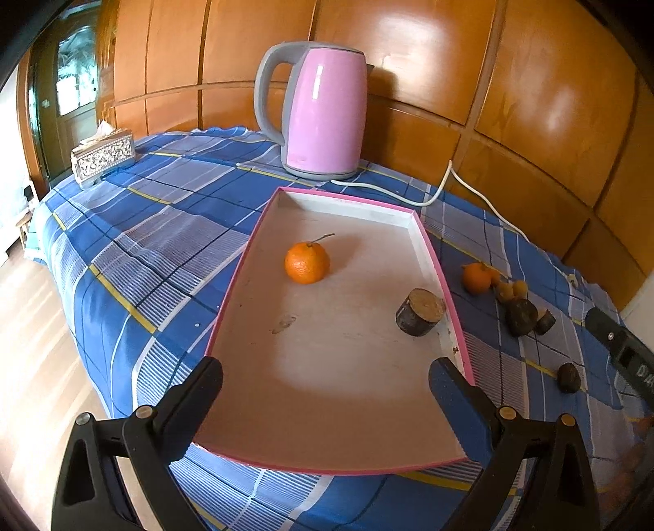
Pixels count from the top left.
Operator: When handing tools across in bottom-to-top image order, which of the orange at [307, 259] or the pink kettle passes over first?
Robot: the orange
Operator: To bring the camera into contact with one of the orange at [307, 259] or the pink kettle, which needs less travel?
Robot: the orange
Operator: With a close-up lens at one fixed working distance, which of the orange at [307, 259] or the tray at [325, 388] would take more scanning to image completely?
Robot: the tray
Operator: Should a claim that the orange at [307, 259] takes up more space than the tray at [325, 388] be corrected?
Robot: yes
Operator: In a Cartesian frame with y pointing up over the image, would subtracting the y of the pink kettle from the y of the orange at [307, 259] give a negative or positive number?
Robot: negative
